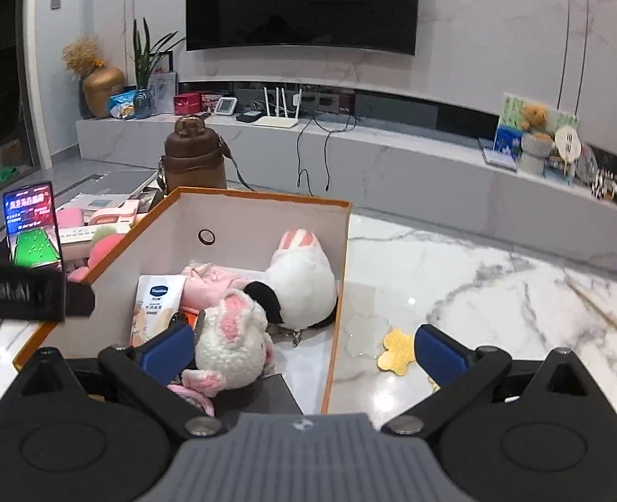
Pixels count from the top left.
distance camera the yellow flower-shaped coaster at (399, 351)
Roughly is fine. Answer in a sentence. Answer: The camera sees the yellow flower-shaped coaster at (399, 351) at a depth of 35 cm.
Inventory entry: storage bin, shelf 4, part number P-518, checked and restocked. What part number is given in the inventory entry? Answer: P-518
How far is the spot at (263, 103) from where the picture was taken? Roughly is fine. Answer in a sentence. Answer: The range from the camera to the spot at (263, 103) is 165 cm.
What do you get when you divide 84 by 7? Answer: 12
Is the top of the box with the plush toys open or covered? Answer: Open
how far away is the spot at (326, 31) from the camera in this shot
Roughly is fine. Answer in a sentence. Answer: The range from the camera to the spot at (326, 31) is 130 cm.
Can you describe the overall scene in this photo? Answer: A black gripper with blue pads reaches over a white marble-patterned surface, next to an open box with tan edges that holds plush toys and a white packet. A brown bottle with a strap stands behind the box, and a smartphone with a lit screen is at the left. In the background, a long ledge below a wall-mounted screen holds a plant, a white router and various small items.
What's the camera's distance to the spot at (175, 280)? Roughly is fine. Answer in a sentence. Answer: The spot at (175, 280) is at a depth of 33 cm.
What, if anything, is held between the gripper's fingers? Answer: The gripper isn't clearly holding anything; its fingers are spread apart.
